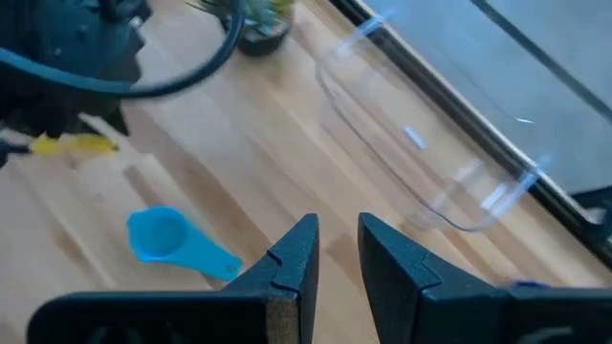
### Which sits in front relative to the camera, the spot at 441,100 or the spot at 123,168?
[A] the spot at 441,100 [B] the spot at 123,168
B

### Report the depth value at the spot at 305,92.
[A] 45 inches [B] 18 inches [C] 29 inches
B

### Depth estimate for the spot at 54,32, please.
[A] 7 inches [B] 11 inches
A

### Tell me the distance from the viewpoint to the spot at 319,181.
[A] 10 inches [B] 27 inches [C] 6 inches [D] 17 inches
D

